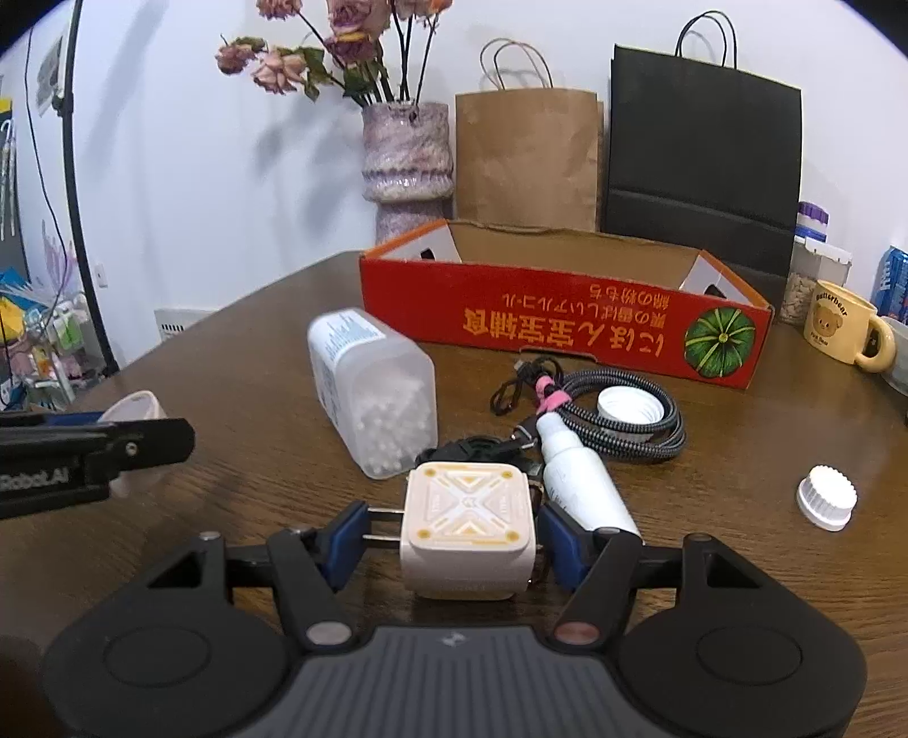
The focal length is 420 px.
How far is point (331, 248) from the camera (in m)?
0.741
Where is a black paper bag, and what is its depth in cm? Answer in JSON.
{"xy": [704, 147], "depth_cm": 36.6}
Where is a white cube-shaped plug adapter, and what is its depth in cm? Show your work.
Pixel: (468, 534)
Opposite edges: (401, 529), (534, 532)
Size in the image = √((534 − 401)² + (532 − 529)²) = 133 px
Physical size ≈ 3.7 cm
Depth = focal length × physical size ÷ size in the image = 420 × 3.7 ÷ 133 = 11.7 cm
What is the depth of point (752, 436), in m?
0.233
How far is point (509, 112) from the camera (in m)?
0.473
